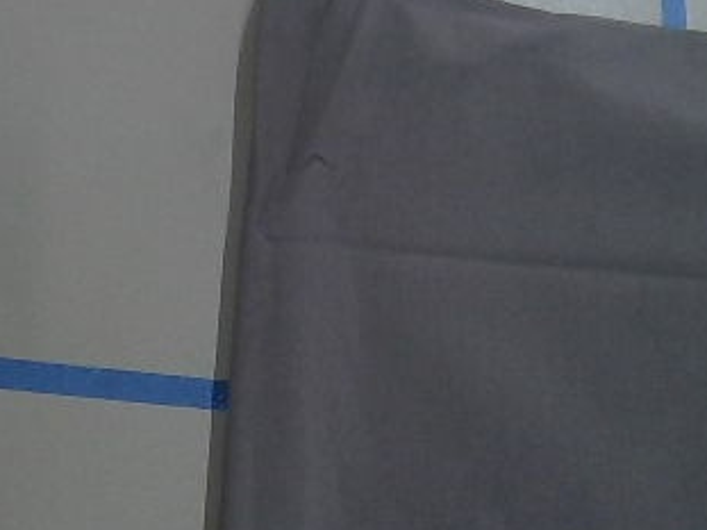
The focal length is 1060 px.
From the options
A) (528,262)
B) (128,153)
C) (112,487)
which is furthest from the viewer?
(528,262)

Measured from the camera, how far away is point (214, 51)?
0.377 m

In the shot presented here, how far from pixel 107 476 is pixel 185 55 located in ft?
0.490

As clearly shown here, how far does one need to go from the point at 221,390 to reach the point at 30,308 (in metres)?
0.069

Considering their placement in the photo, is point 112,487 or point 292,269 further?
point 292,269

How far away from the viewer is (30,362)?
336 mm

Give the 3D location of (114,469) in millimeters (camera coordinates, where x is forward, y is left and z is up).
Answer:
(335, 76, -66)

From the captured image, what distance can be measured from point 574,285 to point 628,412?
1.87 inches

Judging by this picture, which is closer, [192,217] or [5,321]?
[5,321]

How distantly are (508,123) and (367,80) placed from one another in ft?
0.180

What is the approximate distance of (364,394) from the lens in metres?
0.360

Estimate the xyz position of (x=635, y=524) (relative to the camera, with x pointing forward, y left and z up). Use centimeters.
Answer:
(37.3, -9.4, -8.7)

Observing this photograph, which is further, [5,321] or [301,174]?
[301,174]

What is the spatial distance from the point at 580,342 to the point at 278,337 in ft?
0.355

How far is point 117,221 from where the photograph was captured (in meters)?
0.353

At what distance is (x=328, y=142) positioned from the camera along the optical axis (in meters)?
0.377

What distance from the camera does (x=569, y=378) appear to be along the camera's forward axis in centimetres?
37.9

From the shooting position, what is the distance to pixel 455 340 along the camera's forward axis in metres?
0.373

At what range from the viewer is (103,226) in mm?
352

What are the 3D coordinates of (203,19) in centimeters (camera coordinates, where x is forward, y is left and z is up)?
(37.9, 5.4, 8.9)

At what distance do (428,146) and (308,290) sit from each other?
71 millimetres

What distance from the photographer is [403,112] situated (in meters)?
0.388

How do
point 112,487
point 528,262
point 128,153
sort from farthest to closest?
point 528,262 > point 128,153 > point 112,487
